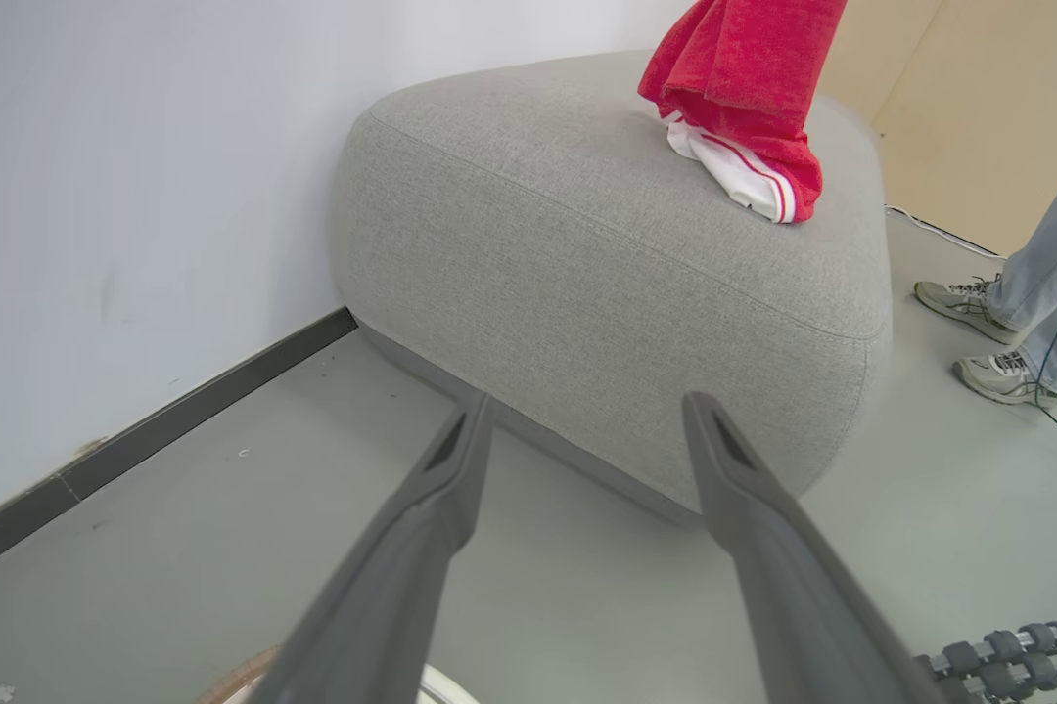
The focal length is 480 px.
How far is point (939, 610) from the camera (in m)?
0.550
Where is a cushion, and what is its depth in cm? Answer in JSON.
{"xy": [599, 243], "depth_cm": 37.7}
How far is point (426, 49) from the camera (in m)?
0.521
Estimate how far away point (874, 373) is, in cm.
36.9
